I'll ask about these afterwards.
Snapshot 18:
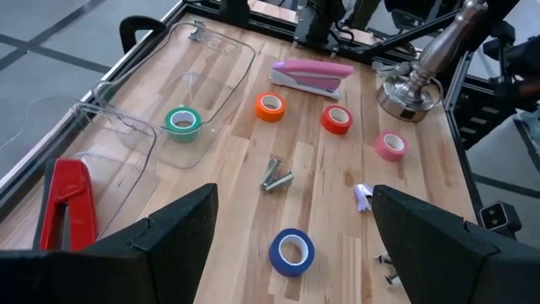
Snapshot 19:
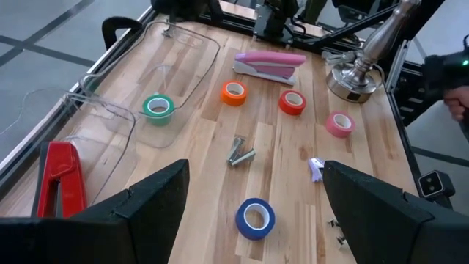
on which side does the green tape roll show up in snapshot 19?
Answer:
Left.
